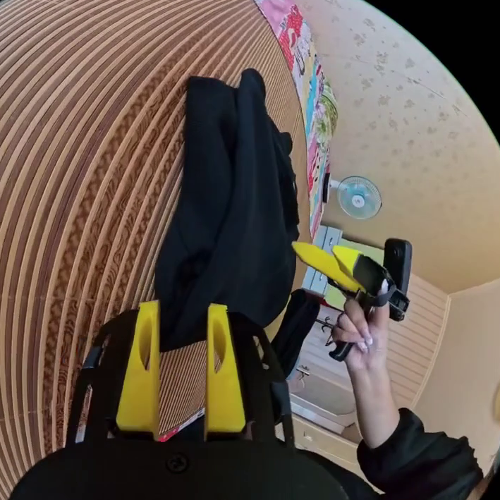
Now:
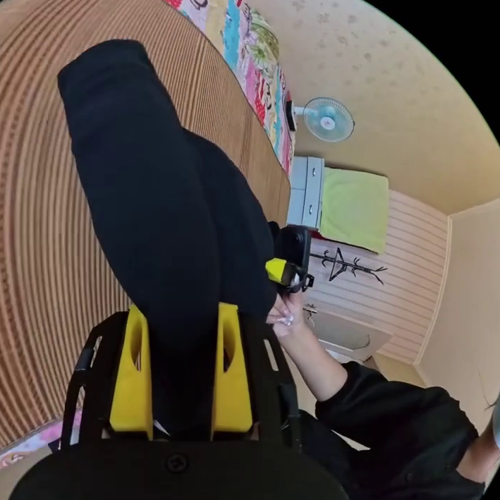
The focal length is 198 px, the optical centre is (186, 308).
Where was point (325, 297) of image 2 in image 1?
[319, 361]
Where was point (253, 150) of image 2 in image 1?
[300, 220]
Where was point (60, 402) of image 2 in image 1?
hidden
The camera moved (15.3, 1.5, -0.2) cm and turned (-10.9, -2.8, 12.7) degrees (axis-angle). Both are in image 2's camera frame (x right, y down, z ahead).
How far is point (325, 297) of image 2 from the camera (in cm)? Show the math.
In image 1: (319, 361)
Lens distortion: too large to triangulate
Depth ≈ 247.4 cm
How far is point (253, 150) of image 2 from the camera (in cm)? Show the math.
In image 1: (300, 220)
Lens distortion: too large to triangulate
Depth ≈ 61.4 cm
